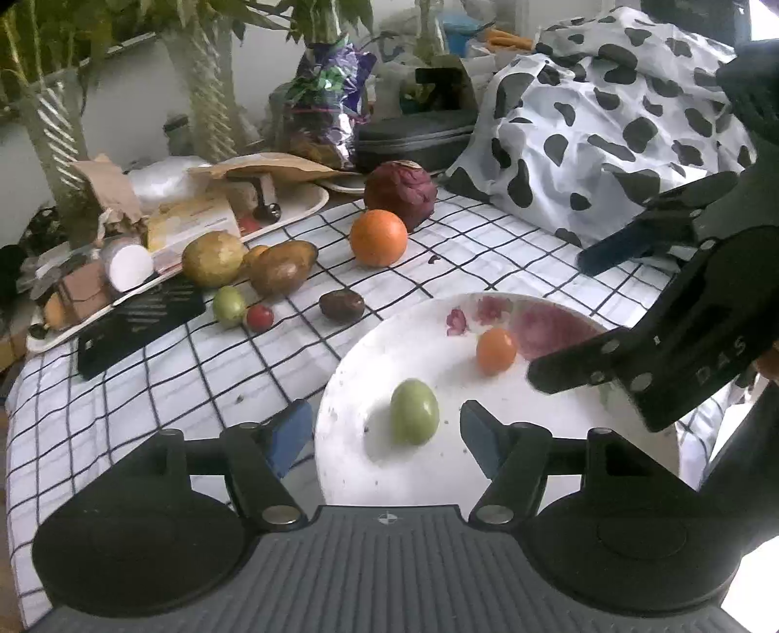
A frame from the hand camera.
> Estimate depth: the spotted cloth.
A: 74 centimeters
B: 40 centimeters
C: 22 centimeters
B
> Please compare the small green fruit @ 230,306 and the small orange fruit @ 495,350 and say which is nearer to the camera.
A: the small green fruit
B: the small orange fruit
B
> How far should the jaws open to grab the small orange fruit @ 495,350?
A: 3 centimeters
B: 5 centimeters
A
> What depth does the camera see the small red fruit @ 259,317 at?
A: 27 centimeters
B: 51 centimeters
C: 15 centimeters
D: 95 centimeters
A
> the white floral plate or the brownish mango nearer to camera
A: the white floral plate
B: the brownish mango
A
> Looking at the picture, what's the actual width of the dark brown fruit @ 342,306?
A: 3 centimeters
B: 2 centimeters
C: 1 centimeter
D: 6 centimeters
A
